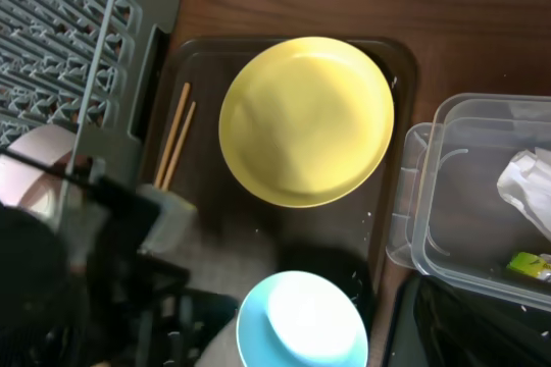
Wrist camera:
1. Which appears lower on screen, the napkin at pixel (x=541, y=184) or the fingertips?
the fingertips
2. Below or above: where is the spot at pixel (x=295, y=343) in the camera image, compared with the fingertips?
below
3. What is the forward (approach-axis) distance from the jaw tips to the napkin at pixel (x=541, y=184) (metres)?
0.177 m
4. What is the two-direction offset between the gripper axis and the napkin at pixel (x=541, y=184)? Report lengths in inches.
right by 9.6 in / down by 1.7 in
